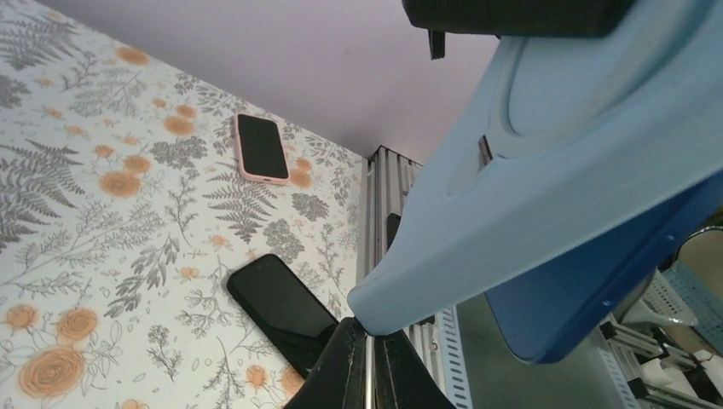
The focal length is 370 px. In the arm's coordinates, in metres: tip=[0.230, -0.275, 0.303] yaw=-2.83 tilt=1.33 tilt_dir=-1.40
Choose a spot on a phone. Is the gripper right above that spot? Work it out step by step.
Phone: at (294, 319)
Where the gripper would land: (370, 336)
Offset right in the image ≈ 0.057 m, after correcting for the viewing angle (in raw pixels, the point is left of the landing spot)
Offset up in the image ≈ 0.178 m
Image right, in the arm's axes = (cos(yaw), sin(yaw)) = (cos(-2.83), sin(-2.83)) = (-0.952, -0.307)
Image up, in the arm's axes = (-sin(yaw), cos(yaw)) = (0.307, -0.952)
Move = offset right × image right + offset up × image up = 0.057 × (-0.952, -0.307) + 0.178 × (0.307, -0.952) = (0.000, -0.187) m
New position = tip + move = (0.230, -0.275) + (0.000, -0.187) = (0.230, -0.462) m
Length of the move = √(0.000² + (-0.187)²) = 0.187 m
Lined up (within 0.02 m)? 0.187 ≥ 0.02, so no
